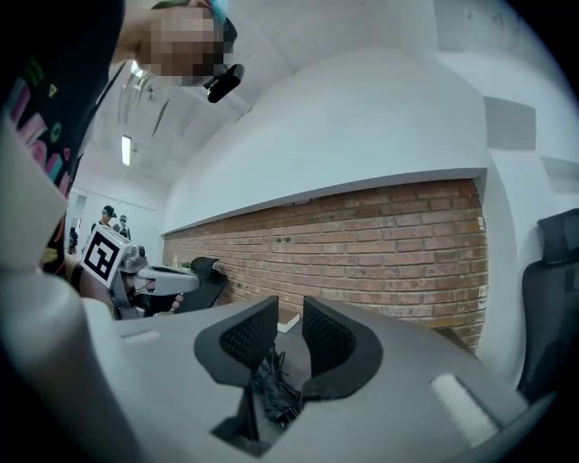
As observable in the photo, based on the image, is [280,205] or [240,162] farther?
[240,162]

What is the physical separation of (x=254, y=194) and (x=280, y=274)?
0.548 m

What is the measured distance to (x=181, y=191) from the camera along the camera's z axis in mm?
2214

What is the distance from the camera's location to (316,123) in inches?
28.07

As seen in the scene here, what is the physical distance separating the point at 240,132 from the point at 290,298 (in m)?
1.662

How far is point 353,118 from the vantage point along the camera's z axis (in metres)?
0.584

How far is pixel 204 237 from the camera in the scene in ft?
4.954

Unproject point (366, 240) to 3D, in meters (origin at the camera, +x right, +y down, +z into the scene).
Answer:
(0.356, 0.052, 0.599)

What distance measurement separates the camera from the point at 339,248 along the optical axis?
0.664m

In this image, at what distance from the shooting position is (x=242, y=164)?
1063 mm

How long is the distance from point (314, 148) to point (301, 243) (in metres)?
0.546

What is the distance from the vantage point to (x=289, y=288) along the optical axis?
772 millimetres

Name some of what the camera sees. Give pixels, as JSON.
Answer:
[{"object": "umbrella", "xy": [277, 384]}]

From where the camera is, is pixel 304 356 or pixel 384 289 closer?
pixel 304 356

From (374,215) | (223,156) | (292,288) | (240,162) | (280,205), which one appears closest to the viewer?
(374,215)

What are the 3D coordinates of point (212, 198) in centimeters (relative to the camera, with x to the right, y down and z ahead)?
(-81.8, -32.4, 126.2)

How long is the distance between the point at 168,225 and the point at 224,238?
2.385 m

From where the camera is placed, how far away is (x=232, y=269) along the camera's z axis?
109.1 centimetres
